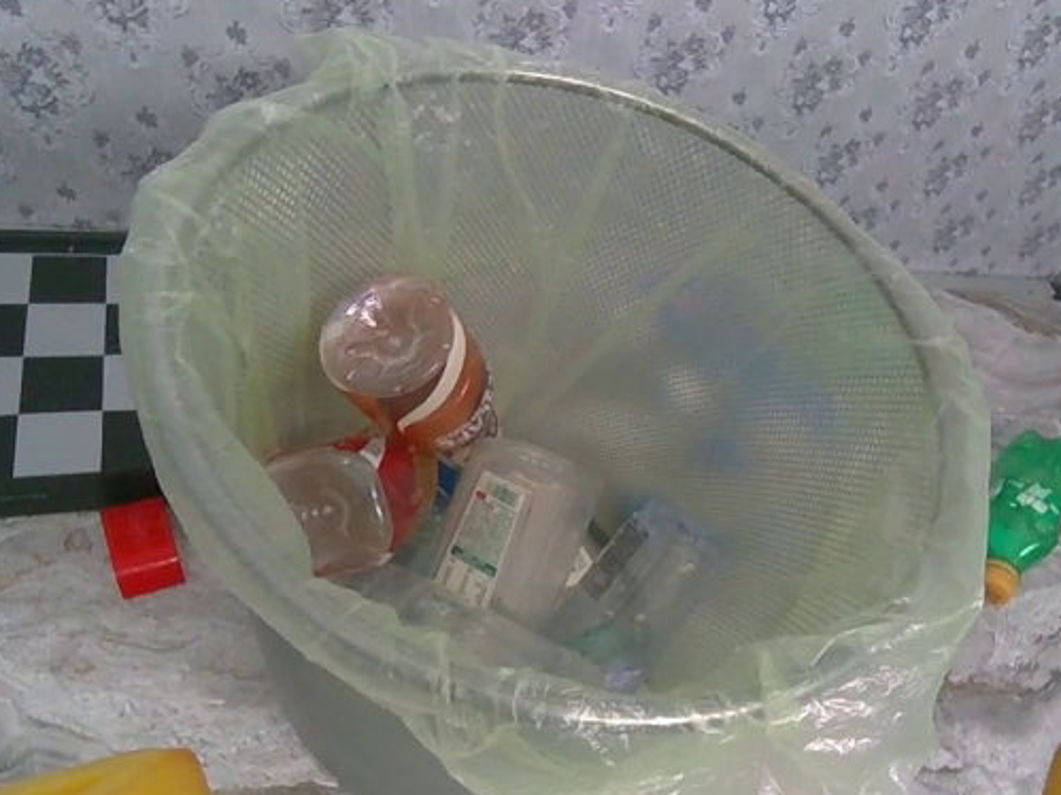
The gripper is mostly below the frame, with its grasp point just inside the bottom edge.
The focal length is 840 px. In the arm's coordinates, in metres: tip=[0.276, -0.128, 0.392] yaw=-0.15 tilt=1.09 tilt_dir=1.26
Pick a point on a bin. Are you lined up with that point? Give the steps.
Bin: at (494, 532)
Going straight down, the gripper lands: below the picture
Gap right in the picture ≈ 0.013 m
Gap up in the picture ≈ 0.185 m
Picture right, in the arm's axes = (cos(yaw), sin(yaw)) = (cos(-0.15), sin(-0.15)) = (0.989, -0.149)
Picture up, in the arm's axes = (-sin(yaw), cos(yaw)) = (0.149, 0.989)
Move = gap right × picture right + gap up × picture up = 0.013 × (0.989, -0.149) + 0.185 × (0.149, 0.989) = (0.040, 0.181) m
Target = tip + move = (0.276, -0.128) + (0.040, 0.181) = (0.316, 0.053) m
Distance to move = √(0.040² + 0.181²) = 0.185 m
Lined up (within 0.02 m)? 0.185 ≥ 0.02, so no
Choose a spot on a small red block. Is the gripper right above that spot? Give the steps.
Small red block: at (141, 547)
Going straight down, the gripper lands: below the picture
Gap right in the picture ≈ -0.164 m
Gap up in the picture ≈ 0.205 m
Picture right, in the arm's axes = (cos(yaw), sin(yaw)) = (cos(-0.15), sin(-0.15)) = (0.989, -0.149)
Picture up, in the arm's axes = (-sin(yaw), cos(yaw)) = (0.149, 0.989)
Move = gap right × picture right + gap up × picture up = -0.164 × (0.989, -0.149) + 0.205 × (0.149, 0.989) = (-0.132, 0.227) m
Target = tip + move = (0.276, -0.128) + (-0.132, 0.227) = (0.144, 0.099) m
Distance to move = √((-0.132)² + 0.227²) = 0.263 m
Lined up (within 0.02 m)? 0.263 ≥ 0.02, so no
